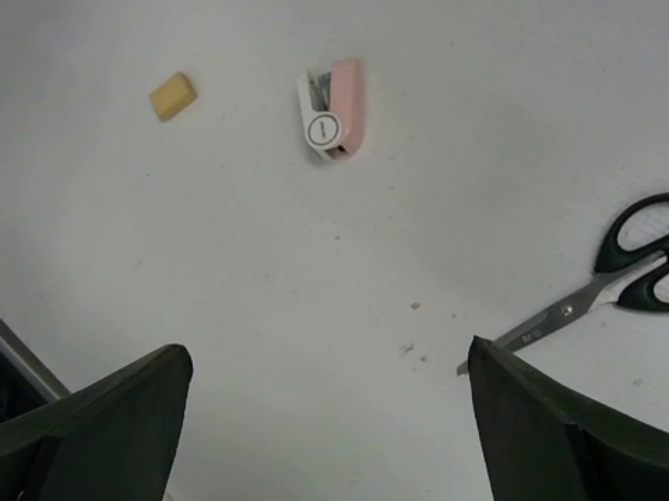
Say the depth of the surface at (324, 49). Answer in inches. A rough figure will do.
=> The camera is 16 in from the surface at (324, 49).
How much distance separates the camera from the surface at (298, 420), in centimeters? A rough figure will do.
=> The depth is 35 cm.
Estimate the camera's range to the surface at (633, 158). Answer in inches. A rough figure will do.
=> 12 in.
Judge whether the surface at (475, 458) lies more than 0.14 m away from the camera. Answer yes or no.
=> Yes.
